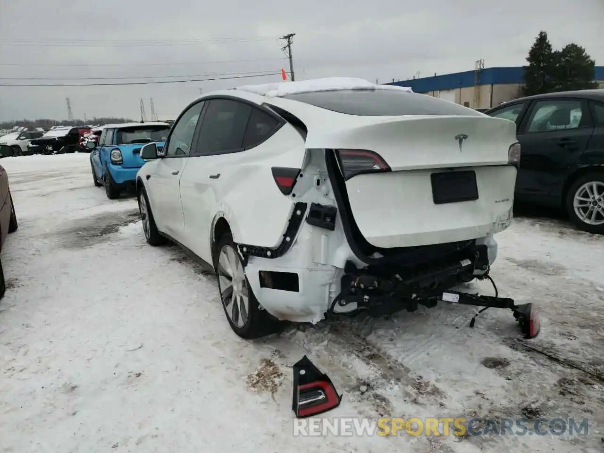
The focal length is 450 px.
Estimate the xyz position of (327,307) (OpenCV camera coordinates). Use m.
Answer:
(0.14, 0.46, 2.55)

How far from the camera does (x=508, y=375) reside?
8.57ft

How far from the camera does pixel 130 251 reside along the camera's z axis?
18.0ft

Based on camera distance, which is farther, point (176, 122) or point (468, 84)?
point (468, 84)

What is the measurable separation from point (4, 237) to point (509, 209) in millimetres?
4889

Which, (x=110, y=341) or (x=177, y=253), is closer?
(x=110, y=341)

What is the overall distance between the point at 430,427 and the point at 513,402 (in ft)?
1.70

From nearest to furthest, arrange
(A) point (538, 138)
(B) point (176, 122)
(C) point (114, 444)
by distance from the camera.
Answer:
(C) point (114, 444)
(B) point (176, 122)
(A) point (538, 138)

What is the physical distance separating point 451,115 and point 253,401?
1.96m

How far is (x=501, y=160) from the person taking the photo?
268 cm

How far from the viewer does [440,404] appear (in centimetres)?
238

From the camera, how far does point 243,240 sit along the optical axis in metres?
2.74

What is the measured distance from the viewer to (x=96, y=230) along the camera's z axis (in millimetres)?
6719

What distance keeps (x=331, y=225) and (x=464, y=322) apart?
153 centimetres

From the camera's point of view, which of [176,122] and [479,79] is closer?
[176,122]

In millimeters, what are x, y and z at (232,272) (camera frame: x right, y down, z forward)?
(-479, 313, 3092)

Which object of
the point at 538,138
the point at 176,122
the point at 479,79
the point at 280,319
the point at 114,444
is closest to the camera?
the point at 114,444

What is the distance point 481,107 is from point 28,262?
5390 centimetres

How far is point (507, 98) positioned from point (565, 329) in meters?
56.8

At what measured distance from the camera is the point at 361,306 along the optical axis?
8.41 feet

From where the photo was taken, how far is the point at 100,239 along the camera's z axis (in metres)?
6.18

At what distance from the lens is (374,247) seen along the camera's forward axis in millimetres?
2475

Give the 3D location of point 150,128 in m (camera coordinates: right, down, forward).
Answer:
(-3.14, -2.03, 9.31)
